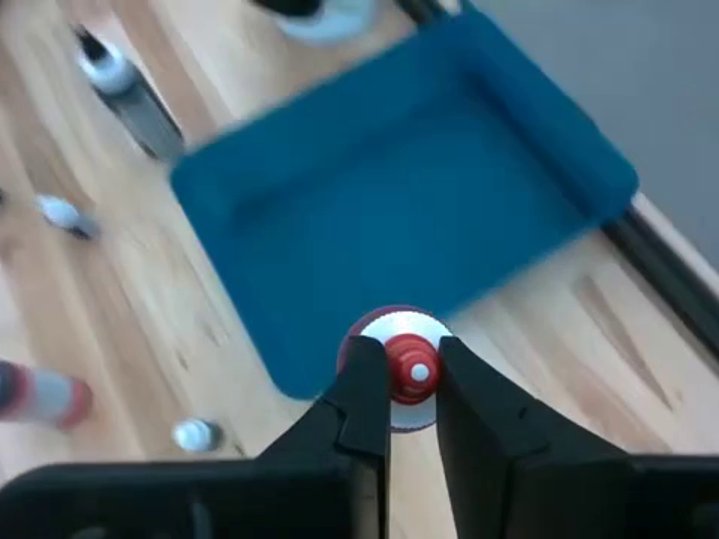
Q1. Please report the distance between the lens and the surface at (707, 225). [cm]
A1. 126.2

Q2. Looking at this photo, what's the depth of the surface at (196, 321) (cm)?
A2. 35.4

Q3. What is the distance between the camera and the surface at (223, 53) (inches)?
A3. 17.3

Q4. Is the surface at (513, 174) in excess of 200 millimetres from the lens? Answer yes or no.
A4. yes

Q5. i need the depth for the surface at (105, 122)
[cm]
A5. 42.2

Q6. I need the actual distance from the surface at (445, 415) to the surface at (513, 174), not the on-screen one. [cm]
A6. 32.4

